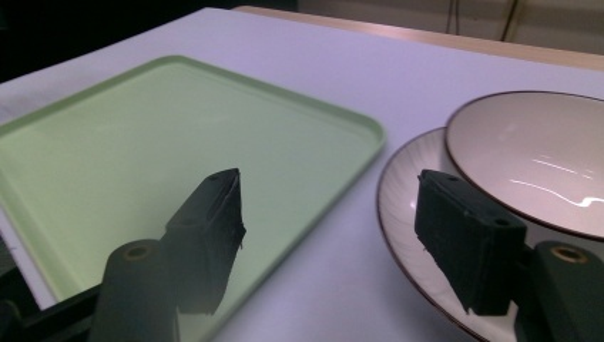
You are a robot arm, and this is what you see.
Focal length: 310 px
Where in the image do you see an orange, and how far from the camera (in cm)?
no orange in view

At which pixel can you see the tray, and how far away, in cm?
(144, 150), 30.9 cm

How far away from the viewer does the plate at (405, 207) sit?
~19.7 cm

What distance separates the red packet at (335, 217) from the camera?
red packet not found

